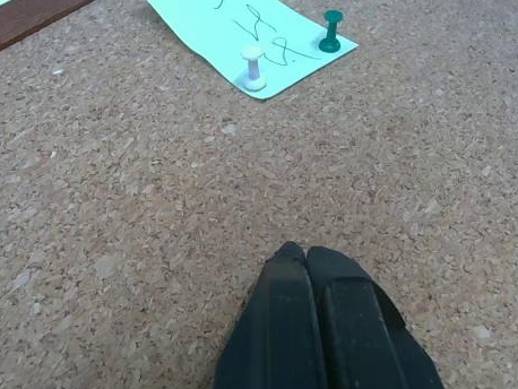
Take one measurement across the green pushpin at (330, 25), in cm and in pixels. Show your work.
Actual size ≈ 1.4 cm
Endpoints: (329, 52), (332, 11)
Apparent size = √((332 - 329)² + (52 - 11)²) = 41 px
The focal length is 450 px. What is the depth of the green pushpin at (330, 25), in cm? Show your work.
Depth = focal length × actual size / apparent size = 450 × 1.4 / 41 = 15.4 cm
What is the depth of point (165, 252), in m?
0.105
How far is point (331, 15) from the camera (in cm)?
15.3
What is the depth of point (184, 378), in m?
0.090
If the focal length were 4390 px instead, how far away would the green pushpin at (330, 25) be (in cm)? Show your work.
Depth = focal length × actual size / apparent size = 4390 × 1.4 / 41 = 149.9 cm
